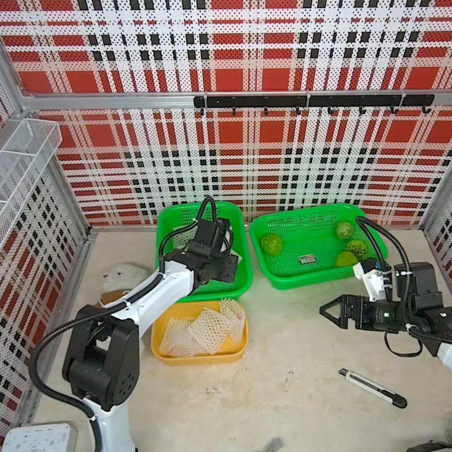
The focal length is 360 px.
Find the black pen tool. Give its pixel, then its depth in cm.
(384, 392), 86.8 cm
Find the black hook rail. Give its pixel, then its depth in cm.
(423, 101), 90.0 cm
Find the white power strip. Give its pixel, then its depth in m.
(52, 444), 0.768 m
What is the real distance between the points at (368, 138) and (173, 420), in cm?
91.2
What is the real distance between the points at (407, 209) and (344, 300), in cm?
69.4
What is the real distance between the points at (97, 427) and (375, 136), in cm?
98.0
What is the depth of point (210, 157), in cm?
108.2
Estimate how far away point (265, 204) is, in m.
1.24
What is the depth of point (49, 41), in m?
0.82
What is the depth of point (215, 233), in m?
0.74
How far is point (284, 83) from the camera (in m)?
0.90
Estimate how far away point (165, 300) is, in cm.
59.5
